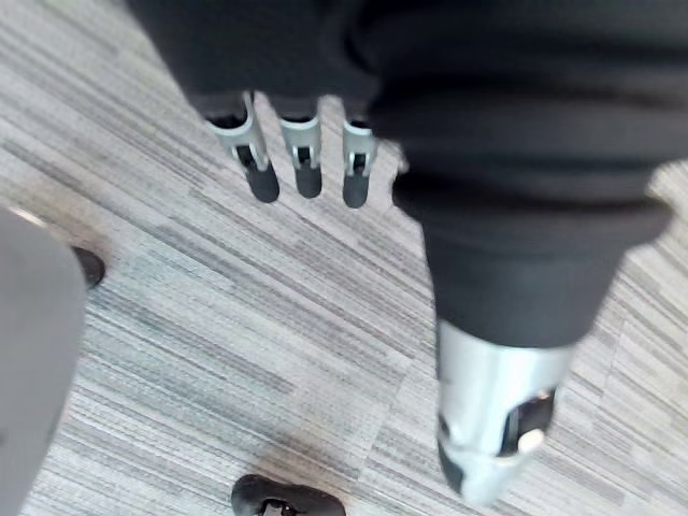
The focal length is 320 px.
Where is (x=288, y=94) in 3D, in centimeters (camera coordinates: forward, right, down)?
(10.4, -2.1, -5.6)

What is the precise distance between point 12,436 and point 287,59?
21.4 cm

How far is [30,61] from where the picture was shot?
46.6 centimetres

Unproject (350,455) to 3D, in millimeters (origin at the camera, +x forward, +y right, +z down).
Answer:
(553, -4, 318)

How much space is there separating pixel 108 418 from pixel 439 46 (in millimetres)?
593

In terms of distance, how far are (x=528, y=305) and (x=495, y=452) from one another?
0.063 m

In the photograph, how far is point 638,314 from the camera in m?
0.752

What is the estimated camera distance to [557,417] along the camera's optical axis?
663 millimetres

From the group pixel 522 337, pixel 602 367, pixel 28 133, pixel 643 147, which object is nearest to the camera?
pixel 643 147

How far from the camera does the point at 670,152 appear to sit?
7.1 centimetres

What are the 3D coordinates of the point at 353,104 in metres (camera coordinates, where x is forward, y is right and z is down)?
(0.124, 0.000, -0.062)

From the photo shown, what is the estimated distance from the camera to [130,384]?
1.545 feet

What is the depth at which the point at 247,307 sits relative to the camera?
20.69 inches

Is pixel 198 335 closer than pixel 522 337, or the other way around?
pixel 522 337

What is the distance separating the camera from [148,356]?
1.577 feet

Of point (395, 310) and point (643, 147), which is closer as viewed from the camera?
point (643, 147)

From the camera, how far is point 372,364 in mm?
573

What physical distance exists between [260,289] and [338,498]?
0.371m

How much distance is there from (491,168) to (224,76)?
8.3cm

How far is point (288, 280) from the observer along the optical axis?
21.59 inches

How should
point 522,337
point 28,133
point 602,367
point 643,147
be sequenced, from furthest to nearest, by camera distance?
point 602,367 > point 28,133 > point 522,337 > point 643,147

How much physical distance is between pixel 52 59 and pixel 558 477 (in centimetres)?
114.0

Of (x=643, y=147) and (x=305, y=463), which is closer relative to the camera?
(x=643, y=147)
